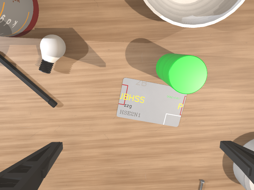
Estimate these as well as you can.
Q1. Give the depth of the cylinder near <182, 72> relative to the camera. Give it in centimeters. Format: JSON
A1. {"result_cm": 18.0}

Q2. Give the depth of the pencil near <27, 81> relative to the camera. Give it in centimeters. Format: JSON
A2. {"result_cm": 24.1}

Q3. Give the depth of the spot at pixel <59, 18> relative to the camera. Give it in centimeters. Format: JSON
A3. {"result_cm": 23.2}

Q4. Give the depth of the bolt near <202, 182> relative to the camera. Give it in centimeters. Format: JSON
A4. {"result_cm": 28.4}

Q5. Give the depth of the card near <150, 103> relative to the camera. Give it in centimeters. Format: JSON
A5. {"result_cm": 25.9}

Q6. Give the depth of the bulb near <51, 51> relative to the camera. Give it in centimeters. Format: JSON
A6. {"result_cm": 21.5}

